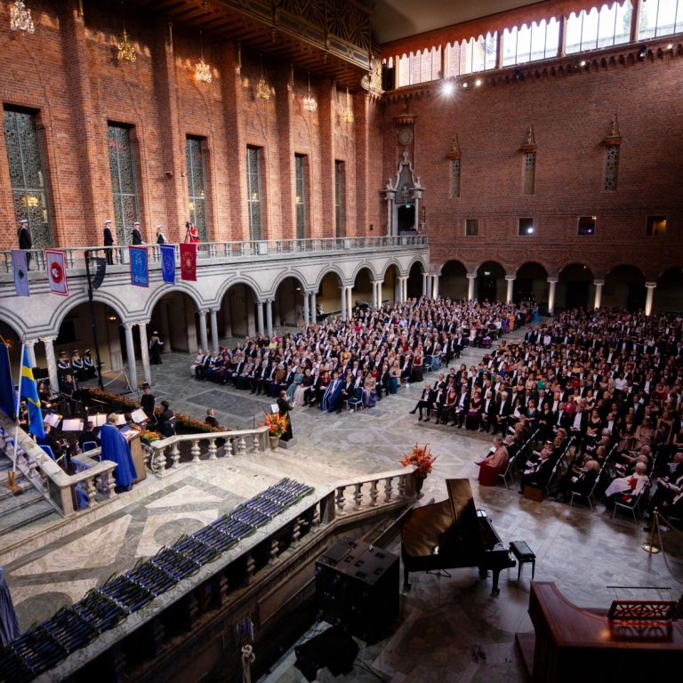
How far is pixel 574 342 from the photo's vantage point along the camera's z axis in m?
21.1

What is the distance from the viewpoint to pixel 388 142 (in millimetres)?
36500

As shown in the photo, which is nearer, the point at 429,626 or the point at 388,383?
the point at 429,626

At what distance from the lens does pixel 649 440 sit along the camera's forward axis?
36.4ft

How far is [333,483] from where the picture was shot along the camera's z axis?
792 cm

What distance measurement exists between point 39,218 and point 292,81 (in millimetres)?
15565

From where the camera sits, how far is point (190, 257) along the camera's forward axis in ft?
56.9

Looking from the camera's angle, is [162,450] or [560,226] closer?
[162,450]

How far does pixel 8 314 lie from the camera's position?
15328mm

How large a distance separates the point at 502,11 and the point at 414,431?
28745 mm

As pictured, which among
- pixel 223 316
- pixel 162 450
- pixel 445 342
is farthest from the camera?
pixel 223 316

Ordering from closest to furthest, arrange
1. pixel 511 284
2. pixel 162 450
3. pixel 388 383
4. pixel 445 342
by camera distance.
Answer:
pixel 162 450 → pixel 388 383 → pixel 445 342 → pixel 511 284

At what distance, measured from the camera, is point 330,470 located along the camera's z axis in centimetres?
1030

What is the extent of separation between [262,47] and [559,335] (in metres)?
20.0

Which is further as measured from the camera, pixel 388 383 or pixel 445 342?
pixel 445 342

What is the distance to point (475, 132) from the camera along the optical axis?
110 feet

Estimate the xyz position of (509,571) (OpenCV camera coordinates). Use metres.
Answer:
(2.60, 3.57, 7.97)

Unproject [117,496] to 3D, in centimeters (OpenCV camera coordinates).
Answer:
(-350, 243, 803)

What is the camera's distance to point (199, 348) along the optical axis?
24.9 m

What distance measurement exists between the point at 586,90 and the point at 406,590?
3133 cm

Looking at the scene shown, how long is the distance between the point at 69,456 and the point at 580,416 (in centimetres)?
1158

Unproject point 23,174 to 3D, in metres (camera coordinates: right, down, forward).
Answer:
(-11.50, -6.03, 18.58)

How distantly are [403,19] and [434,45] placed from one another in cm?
259
